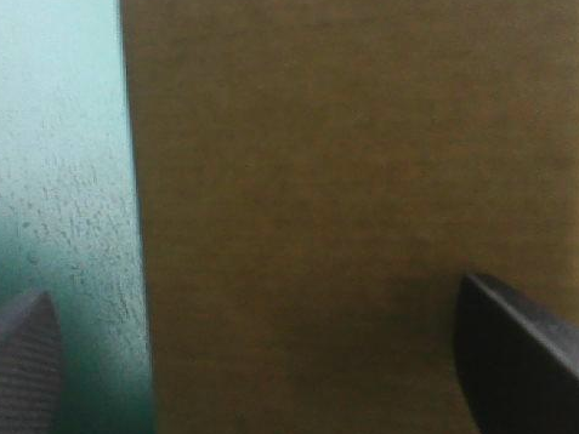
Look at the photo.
**Range to the spot at pixel (104, 335)? Roughly is fine. Answer in a sentence.**
Its depth is about 18 inches.

**How far does the spot at pixel (44, 127) sit from the spot at pixel (264, 406)? Roughly is fine. Answer in a sentence.**
They're about 16 inches apart.

**Which of these is closer to the viewer: the spot at pixel (85, 131) or the spot at pixel (264, 406)? Answer in a sentence.**
The spot at pixel (264, 406) is nearer the lens.

**Tell me if the spot at pixel (44, 127) is farther away than the spot at pixel (168, 312). True or false?**
True.

**Camera-to-spot at pixel (517, 348) range? Roughly is fine. Tell me briefly.**
Depth: 4 inches.

**Find the depth of the spot at pixel (368, 246). Roughly is fine. Tell me briefly.**
About 5 inches from the camera.

**How far from the spot at pixel (85, 131) is the spot at pixel (104, 335)? Roughly is fine. Tell me briefly.**
Just about 7 inches.

**How far are the spot at pixel (368, 246) and the spot at pixel (168, 312) from each other? Roughly is fine. Tell me briefly.**
Looks like 2 inches.

